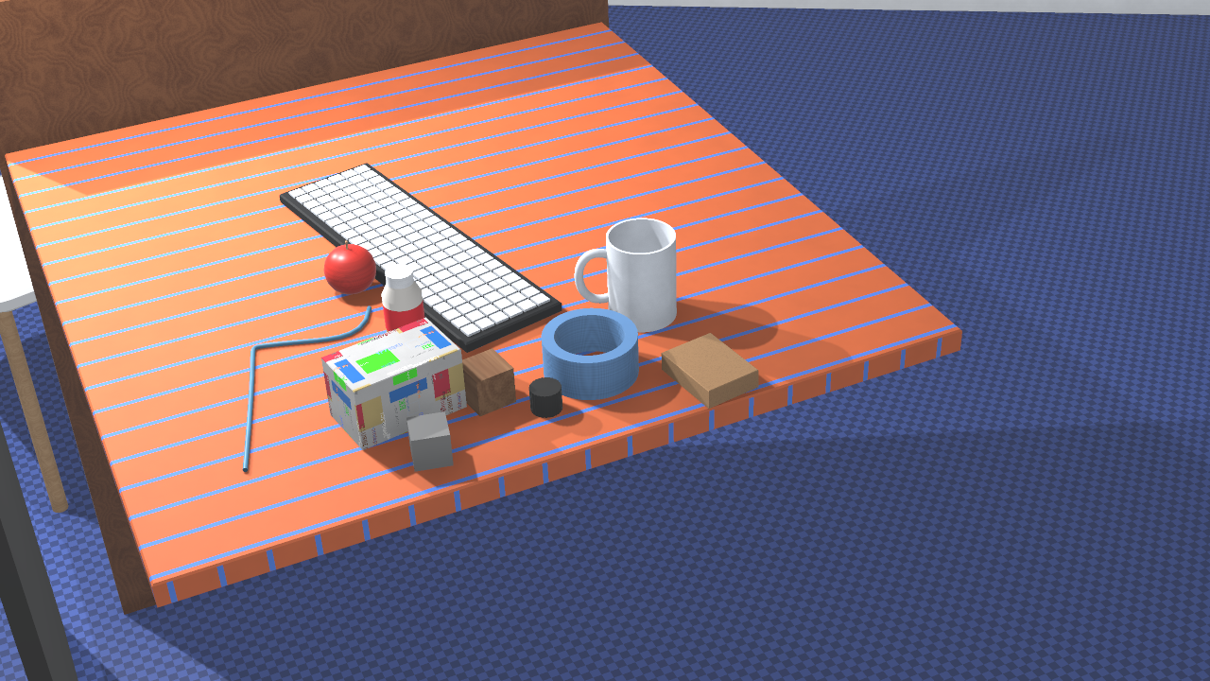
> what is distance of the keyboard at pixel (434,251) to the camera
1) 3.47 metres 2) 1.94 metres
2
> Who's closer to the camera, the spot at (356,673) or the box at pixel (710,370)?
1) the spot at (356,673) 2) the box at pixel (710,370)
2
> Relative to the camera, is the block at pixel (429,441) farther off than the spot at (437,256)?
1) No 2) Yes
1
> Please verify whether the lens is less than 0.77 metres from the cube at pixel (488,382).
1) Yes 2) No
2
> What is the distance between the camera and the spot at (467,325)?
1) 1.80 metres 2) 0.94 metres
1
